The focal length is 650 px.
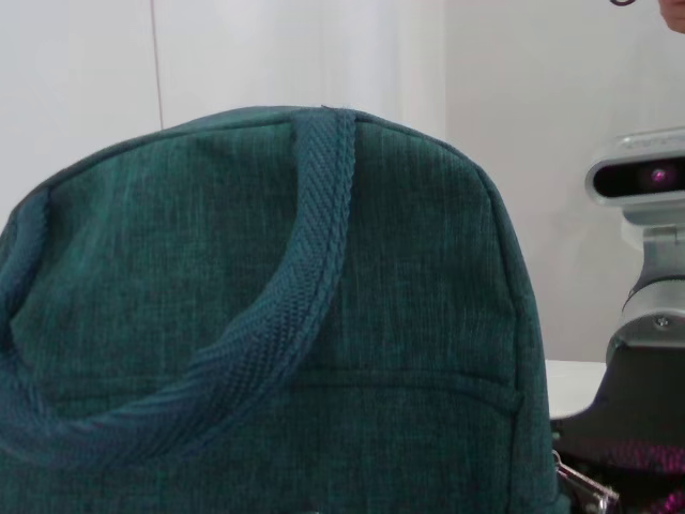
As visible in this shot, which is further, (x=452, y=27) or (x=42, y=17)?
(x=452, y=27)

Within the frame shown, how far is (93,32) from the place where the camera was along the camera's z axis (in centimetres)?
51.0

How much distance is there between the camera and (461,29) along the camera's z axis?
149.8 cm

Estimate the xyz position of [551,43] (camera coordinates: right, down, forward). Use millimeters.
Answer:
(475, -477, 1447)

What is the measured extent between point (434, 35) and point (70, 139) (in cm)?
108.8

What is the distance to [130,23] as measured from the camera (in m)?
0.547

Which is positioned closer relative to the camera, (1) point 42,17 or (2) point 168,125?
(1) point 42,17

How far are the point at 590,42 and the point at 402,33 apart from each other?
477 mm

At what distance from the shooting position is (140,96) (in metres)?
0.559

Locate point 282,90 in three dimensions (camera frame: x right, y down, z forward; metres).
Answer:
(-0.064, -0.204, 0.786)

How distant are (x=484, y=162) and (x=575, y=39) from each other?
1.052ft

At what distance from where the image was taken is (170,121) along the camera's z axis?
0.596 meters

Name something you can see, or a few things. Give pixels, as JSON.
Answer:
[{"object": "bag", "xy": [268, 320]}]

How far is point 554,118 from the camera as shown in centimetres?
146.5

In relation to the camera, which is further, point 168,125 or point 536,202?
point 536,202

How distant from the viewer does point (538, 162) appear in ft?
4.877

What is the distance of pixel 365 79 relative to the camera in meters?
1.041

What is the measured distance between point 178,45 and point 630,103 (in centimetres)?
113.5
